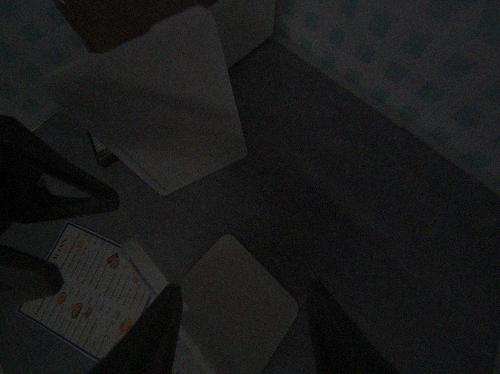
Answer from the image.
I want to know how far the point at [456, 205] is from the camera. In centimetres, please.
It's about 33.4 cm away.

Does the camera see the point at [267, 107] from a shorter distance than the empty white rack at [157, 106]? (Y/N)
N

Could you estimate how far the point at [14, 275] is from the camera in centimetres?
Close to 8.7 cm.

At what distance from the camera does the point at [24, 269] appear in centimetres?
Estimated at 8.7 cm.

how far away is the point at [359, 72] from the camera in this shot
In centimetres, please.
It's 41.0 cm away.

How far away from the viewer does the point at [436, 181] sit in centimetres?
Roughly 34.6 cm.

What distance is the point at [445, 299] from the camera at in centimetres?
About 30.0 cm from the camera.

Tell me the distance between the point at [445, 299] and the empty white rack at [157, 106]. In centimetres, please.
roughly 43.9 cm

